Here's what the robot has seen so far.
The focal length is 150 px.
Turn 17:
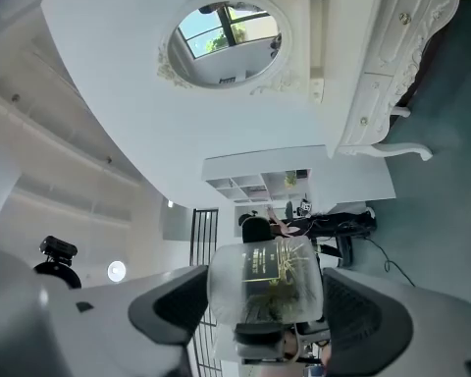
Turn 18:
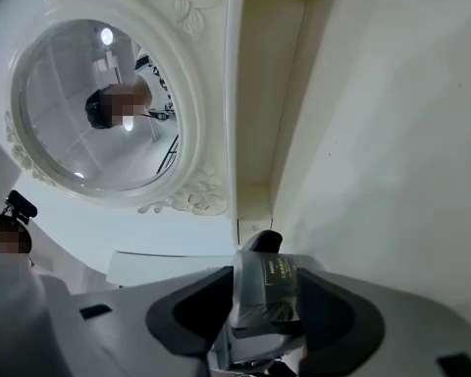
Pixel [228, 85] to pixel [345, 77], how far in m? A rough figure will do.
0.1 m
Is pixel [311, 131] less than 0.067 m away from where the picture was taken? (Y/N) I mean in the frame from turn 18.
N
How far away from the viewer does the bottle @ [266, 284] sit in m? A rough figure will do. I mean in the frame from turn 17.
0.1 m
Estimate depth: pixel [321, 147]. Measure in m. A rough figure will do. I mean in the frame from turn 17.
1.3 m
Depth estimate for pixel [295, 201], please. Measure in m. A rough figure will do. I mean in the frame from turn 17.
2.3 m
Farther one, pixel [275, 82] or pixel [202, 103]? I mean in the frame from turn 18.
Pixel [202, 103]
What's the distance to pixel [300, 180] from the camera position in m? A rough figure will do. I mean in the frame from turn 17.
1.6 m
